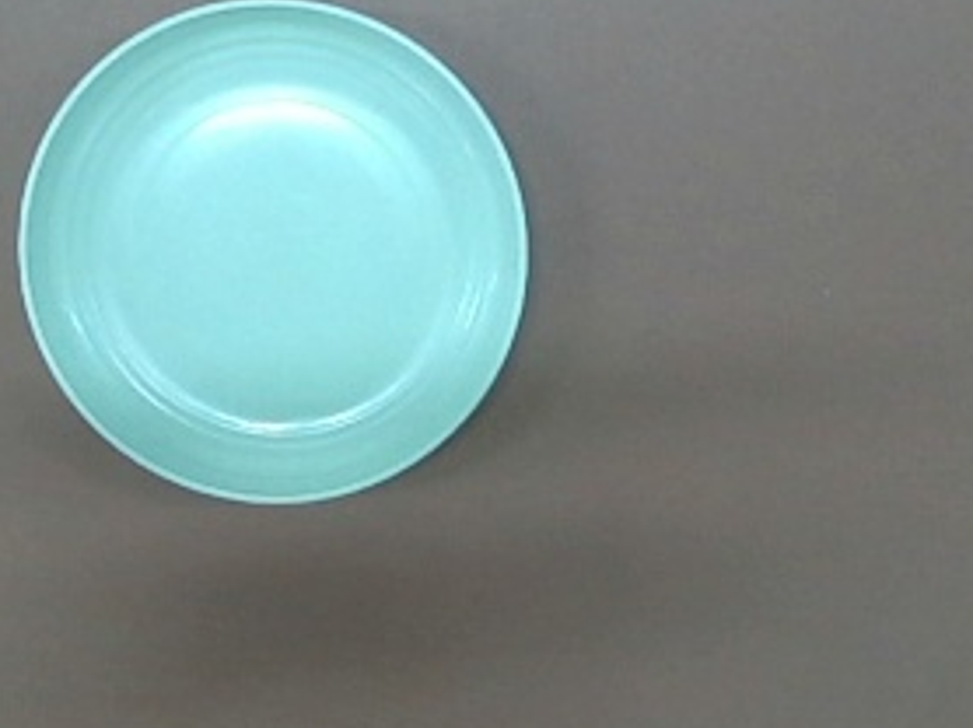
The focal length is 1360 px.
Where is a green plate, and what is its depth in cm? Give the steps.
Location: (271, 218)
Edges: (22, 252), (526, 252)
Size in the image = 526 − 22 = 504 px
Real size ≈ 19.6 cm
Depth = focal length × real size ÷ size in the image = 1360 × 19.6 ÷ 504 = 52.9 cm
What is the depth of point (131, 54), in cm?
51.5
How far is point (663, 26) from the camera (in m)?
0.536
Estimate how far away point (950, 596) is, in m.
0.575
